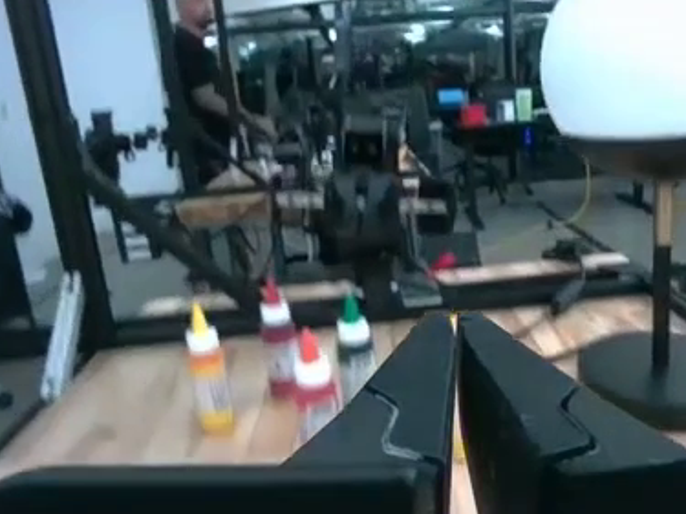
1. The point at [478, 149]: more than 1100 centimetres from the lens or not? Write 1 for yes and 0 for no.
0
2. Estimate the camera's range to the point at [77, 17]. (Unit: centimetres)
roughly 313.3 centimetres
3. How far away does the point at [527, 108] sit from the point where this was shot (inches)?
roughly 165.8 inches
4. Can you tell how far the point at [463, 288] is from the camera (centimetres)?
roughly 81.0 centimetres
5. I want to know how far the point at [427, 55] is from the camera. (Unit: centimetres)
roughly 433.4 centimetres
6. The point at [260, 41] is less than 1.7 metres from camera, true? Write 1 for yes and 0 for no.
0
